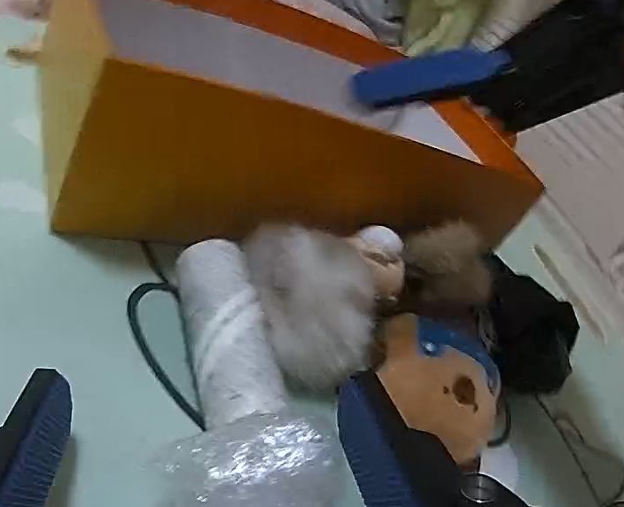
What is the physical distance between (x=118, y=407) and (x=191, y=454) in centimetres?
3.2

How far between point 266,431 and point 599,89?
156 millimetres

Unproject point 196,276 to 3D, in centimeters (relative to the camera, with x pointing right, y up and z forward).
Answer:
(-3.6, -0.7, 16.9)

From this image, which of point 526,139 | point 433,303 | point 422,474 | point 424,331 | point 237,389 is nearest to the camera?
point 422,474

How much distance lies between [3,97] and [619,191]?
92.3 centimetres

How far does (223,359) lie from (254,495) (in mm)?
44

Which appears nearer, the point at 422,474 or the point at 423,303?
the point at 422,474

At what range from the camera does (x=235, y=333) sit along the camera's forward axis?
0.156 m

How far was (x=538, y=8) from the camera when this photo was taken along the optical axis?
3.114 ft

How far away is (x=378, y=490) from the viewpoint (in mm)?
94

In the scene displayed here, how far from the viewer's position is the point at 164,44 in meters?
0.274

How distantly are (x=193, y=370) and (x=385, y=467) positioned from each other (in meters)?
0.079

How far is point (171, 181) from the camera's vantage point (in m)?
0.178

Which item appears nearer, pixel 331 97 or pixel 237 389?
pixel 237 389

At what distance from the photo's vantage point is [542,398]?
26.3 cm

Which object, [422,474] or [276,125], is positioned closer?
[422,474]

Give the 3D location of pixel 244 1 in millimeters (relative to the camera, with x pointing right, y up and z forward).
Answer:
(-34, 145, 289)

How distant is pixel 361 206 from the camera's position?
22.3 centimetres

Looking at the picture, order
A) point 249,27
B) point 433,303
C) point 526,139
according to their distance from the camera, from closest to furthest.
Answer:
point 433,303, point 249,27, point 526,139

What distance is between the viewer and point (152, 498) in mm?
124

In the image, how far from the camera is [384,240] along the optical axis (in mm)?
207

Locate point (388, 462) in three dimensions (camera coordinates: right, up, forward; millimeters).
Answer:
(15, -37, 92)

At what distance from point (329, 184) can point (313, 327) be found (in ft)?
0.202
